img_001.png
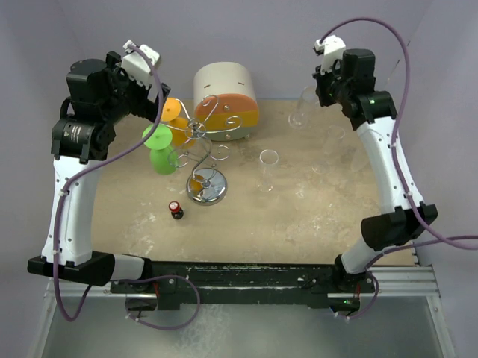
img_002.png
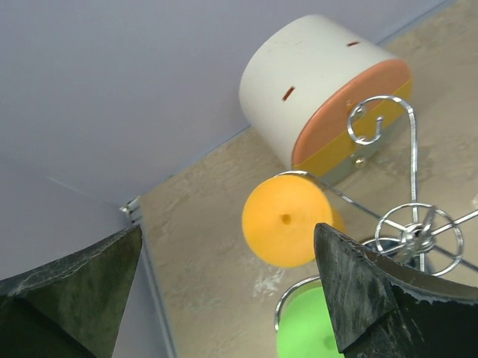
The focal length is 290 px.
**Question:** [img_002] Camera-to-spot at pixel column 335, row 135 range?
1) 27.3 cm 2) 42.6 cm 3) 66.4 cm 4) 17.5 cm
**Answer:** 2)

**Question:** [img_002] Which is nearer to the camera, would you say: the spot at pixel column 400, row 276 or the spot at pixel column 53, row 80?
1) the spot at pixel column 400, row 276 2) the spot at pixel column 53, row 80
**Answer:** 1)

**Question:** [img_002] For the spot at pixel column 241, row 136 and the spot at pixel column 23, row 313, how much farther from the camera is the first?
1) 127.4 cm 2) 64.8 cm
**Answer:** 2)

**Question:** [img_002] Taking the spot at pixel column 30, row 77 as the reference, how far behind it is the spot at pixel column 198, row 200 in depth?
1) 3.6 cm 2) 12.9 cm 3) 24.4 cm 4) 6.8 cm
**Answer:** 3)

